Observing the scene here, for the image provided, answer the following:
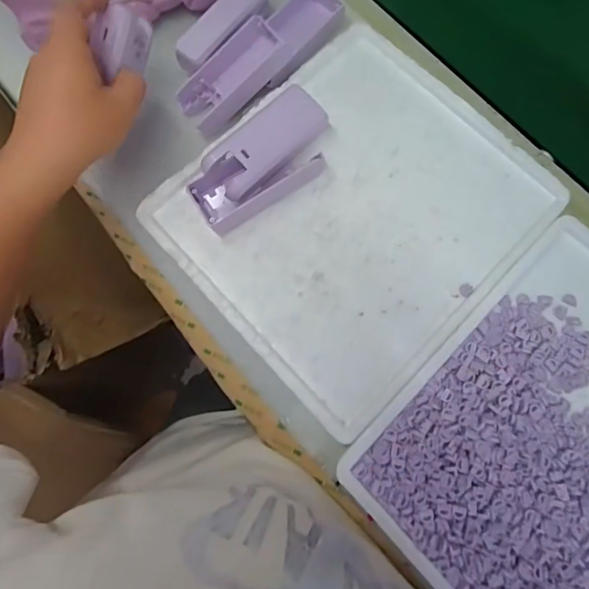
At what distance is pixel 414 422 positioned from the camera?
33.9cm

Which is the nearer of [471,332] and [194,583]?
[194,583]

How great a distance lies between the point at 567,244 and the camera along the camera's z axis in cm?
33.9

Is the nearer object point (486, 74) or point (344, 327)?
point (344, 327)

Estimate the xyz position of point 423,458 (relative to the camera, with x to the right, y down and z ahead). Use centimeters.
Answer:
(9.4, 11.3, 33.3)

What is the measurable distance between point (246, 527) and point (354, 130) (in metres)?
0.30

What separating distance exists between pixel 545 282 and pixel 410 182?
13.6cm

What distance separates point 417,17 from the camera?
1.676 ft

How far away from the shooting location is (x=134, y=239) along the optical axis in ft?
1.32

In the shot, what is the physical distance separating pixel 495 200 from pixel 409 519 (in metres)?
0.25

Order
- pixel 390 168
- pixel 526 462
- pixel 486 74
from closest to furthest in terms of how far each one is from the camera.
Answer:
1. pixel 526 462
2. pixel 390 168
3. pixel 486 74

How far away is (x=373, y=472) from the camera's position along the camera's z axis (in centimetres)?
34.2

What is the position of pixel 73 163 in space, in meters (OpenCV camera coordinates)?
(-0.150, -0.092, 0.314)

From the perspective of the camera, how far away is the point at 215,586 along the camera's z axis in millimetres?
218

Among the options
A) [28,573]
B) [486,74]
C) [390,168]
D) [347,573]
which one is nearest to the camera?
[28,573]

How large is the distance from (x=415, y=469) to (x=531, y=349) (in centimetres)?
12.3

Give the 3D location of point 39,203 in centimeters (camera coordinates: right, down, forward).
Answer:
(-16.9, -6.4, 31.5)

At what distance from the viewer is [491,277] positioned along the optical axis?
0.35 metres

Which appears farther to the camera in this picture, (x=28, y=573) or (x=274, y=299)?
(x=274, y=299)

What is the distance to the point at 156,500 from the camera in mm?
263

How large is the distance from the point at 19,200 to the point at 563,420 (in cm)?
40.5

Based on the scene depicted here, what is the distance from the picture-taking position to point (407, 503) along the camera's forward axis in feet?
1.10

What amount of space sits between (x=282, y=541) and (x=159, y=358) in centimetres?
42.8
